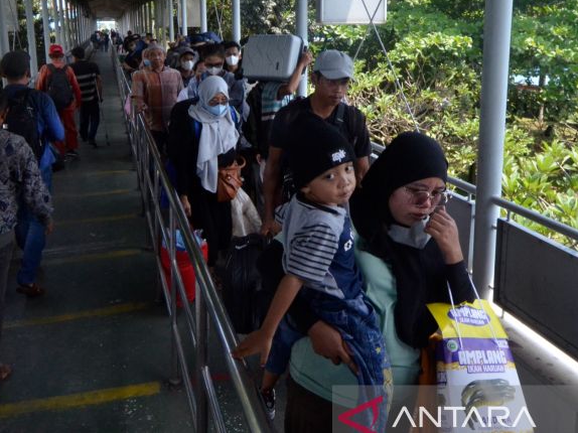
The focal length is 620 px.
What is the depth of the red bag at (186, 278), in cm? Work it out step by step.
Opposite edges: (180, 248), (180, 306)
Actual size ≈ 32.1 cm
Apparent size = 306 - 248 = 58 px
Depth = focal length · actual size / apparent size = 620 · 32.1 / 58 = 343.1 cm
